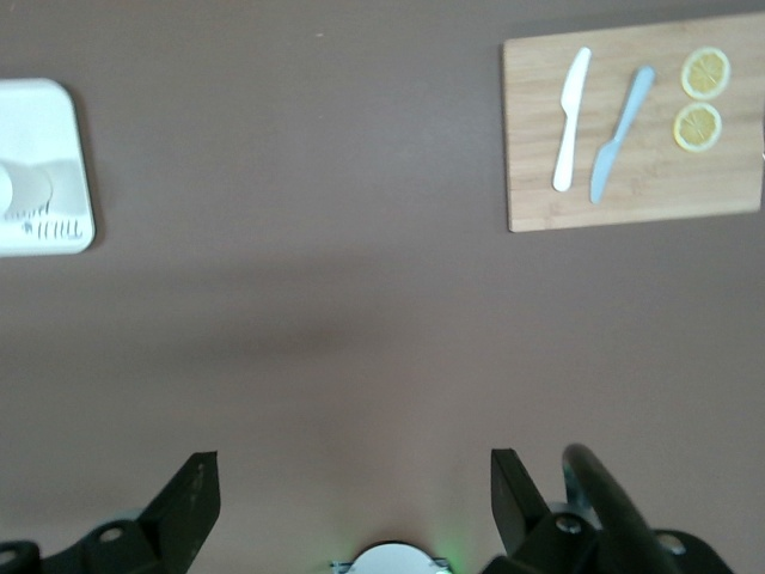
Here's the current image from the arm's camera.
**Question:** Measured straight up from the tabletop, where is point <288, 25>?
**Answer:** 0.0 cm.

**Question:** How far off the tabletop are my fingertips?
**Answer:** 48.9 cm.

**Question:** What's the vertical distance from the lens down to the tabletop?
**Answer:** 63.6 cm.

